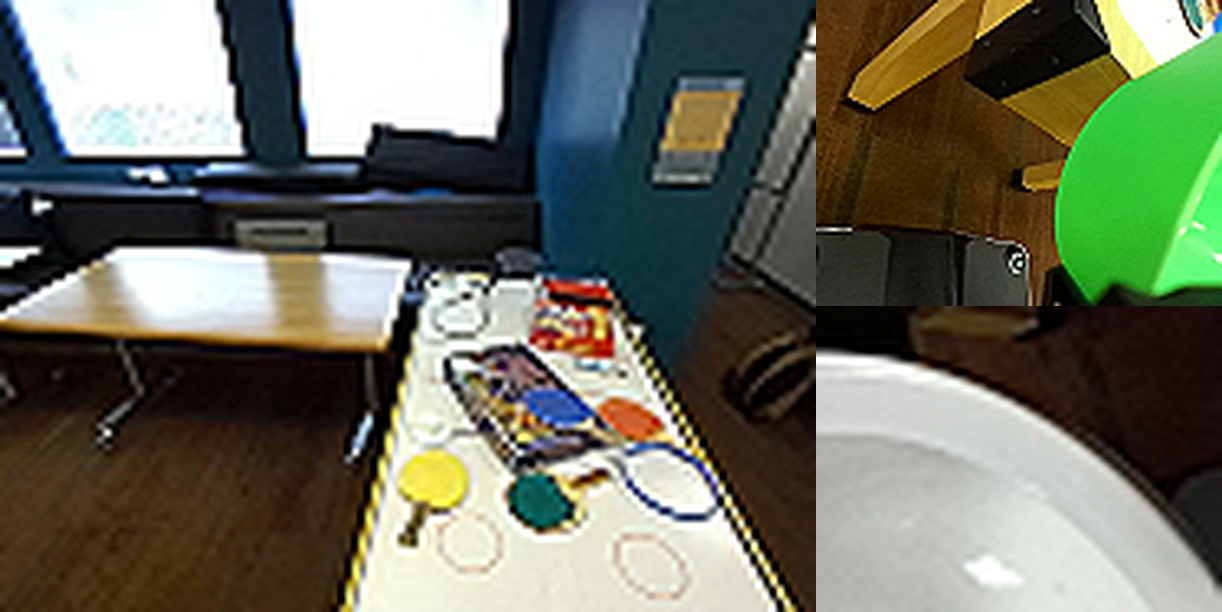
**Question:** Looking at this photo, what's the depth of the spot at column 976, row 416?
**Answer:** ~0.137 meters

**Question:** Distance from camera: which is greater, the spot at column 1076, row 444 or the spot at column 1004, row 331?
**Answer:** the spot at column 1004, row 331

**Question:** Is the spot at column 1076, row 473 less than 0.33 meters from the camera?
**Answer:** yes

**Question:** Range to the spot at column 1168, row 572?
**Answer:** ~0.126 meters

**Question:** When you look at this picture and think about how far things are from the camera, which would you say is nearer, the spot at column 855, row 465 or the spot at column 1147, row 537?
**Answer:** the spot at column 1147, row 537

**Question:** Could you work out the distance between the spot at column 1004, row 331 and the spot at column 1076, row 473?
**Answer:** ~0.935 meters

